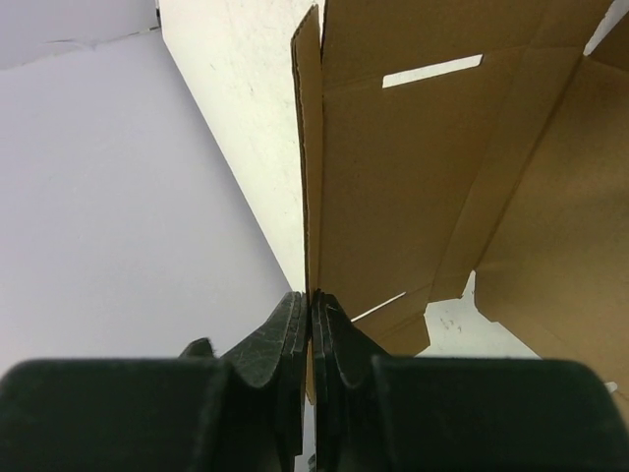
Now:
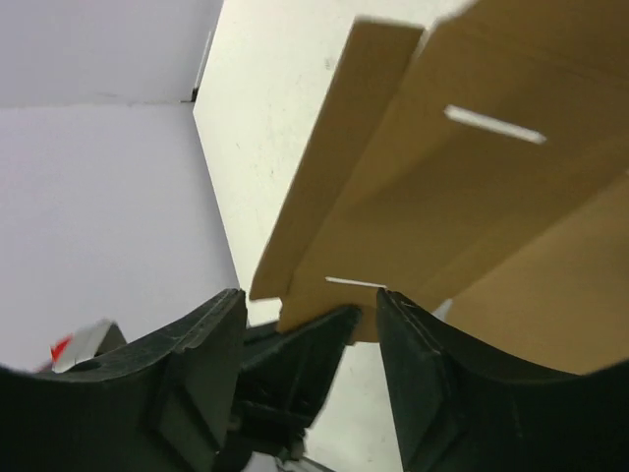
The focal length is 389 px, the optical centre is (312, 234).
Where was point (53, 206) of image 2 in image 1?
[47, 178]
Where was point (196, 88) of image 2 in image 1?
[158, 10]
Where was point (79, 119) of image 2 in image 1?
[44, 77]
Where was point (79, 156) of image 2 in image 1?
[57, 119]
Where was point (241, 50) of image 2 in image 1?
out of view
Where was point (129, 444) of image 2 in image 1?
on the gripper
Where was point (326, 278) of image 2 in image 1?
moved
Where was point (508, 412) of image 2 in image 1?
on the gripper
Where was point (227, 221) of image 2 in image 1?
[228, 155]
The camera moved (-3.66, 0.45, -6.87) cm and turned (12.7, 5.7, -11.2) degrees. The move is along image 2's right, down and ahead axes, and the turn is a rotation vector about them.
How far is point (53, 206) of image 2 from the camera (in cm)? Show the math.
Match in image 1: (47, 178)
Lens distortion: small
Without the rotation = (47, 178) rotated by (-12.7, -5.7, 11.2) degrees = (2, 206)
Parallax in x = 2 − 53 = -51 px
Pixels from centre = 2 − 312 = -310 px
Depth = (focal length × move right − pixels from centre × move ahead) / parallax = (389 × (-3.66) − (-310) × (-6.87)) / (-51) = (-1423.74 − 2129.7) / (-51) = -3553.44 / (-51) = 69.7 cm
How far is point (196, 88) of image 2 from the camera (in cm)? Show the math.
Match in image 1: (158, 10)
Lens distortion: small
Without the rotation = (158, 10) rotated by (-12.7, -5.7, 11.2) degrees = (166, 80)
Parallax in x = 166 − 196 = -30 px
Pixels from centre = 166 − 312 = -146 px
Depth = (focal length × move right − pixels from centre × move ahead) / parallax = (389 × (-3.66) − (-146) × (-6.87)) / (-30) = (-1423.74 − 1003.02) / (-30) = -2426.76 / (-30) = 80.9 cm
